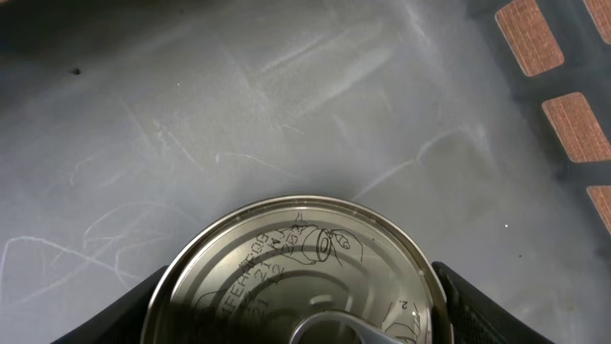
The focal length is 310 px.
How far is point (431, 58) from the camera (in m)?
0.122
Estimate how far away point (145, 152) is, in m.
0.102
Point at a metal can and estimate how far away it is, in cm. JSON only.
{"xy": [302, 256], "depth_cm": 8.2}
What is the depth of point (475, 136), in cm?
12.4
